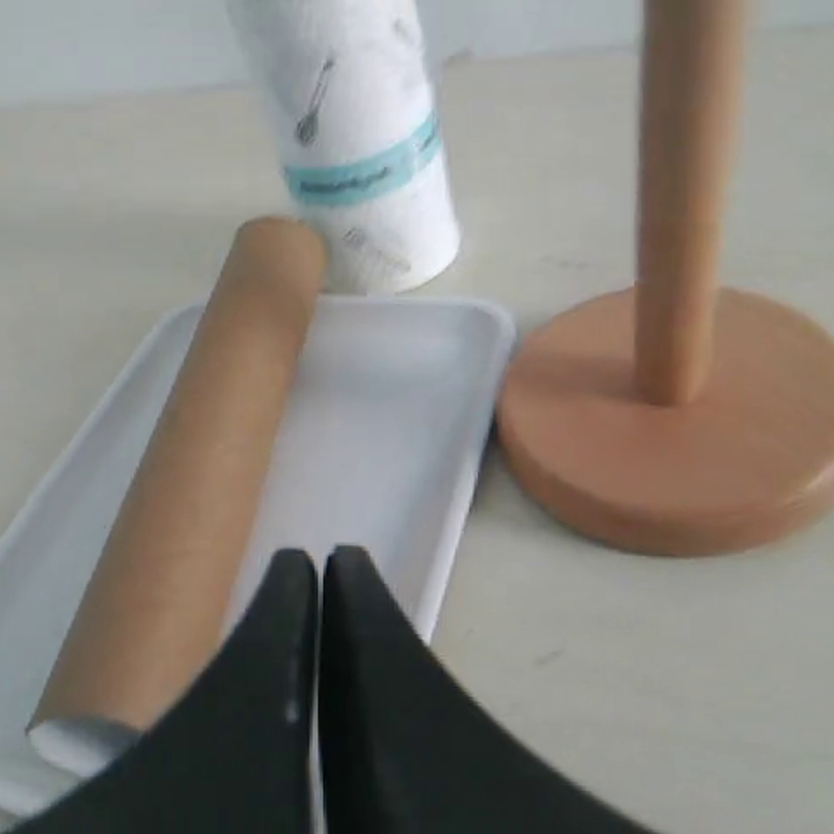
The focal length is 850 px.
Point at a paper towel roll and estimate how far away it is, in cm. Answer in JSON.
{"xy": [337, 65], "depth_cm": 36.7}
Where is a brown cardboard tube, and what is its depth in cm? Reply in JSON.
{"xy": [148, 621], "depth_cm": 27.8}
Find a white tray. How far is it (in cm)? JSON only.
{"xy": [381, 442], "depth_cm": 37.1}
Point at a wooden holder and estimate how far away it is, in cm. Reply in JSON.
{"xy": [681, 416], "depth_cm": 31.4}
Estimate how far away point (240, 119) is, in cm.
67.0
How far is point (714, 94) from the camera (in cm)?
23.5
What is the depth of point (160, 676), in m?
0.27
